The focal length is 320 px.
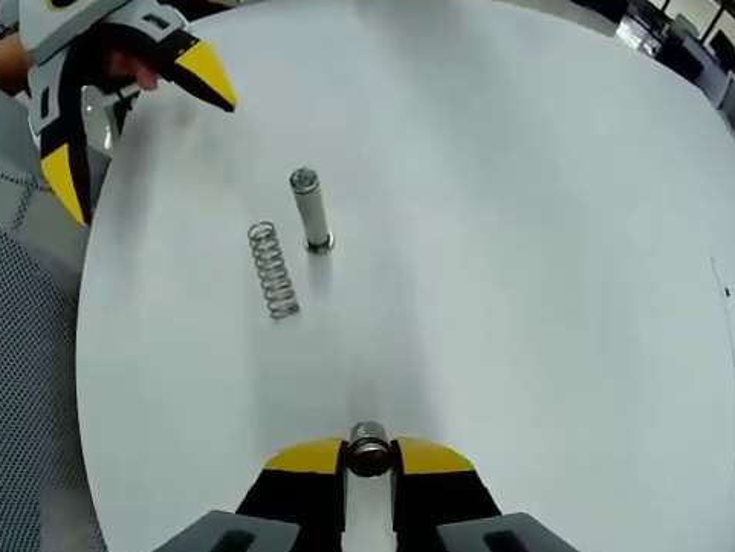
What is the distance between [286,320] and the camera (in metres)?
0.162

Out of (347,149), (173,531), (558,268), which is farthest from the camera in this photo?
(347,149)

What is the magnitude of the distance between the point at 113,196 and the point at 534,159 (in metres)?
0.326

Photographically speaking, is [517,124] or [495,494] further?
[517,124]

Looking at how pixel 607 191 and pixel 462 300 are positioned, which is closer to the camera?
pixel 462 300

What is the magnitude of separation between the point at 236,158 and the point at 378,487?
220 millimetres

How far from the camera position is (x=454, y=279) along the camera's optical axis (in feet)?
0.568

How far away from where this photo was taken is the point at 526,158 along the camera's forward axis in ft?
0.689

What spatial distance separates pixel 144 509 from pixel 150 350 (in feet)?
0.328

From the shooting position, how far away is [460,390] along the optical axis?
0.497ft

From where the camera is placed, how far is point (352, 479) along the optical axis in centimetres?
13.4

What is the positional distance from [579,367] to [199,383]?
0.216m

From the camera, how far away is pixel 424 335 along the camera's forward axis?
0.529 ft

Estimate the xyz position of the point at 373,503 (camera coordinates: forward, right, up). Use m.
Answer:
(0.129, 0.004, -0.110)

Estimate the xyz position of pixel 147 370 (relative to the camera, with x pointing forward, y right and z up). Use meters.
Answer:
(0.149, -0.127, -0.052)

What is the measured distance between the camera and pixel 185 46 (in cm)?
14.8

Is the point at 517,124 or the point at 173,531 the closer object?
the point at 173,531

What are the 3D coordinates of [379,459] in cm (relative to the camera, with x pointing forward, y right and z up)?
(10.3, 0.5, -6.6)

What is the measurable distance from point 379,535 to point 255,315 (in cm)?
13.3

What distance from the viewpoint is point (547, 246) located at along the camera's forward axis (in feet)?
0.602

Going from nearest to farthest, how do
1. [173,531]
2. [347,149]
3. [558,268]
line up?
[173,531], [558,268], [347,149]

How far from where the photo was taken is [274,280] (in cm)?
16.8

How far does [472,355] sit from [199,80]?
9.18 inches
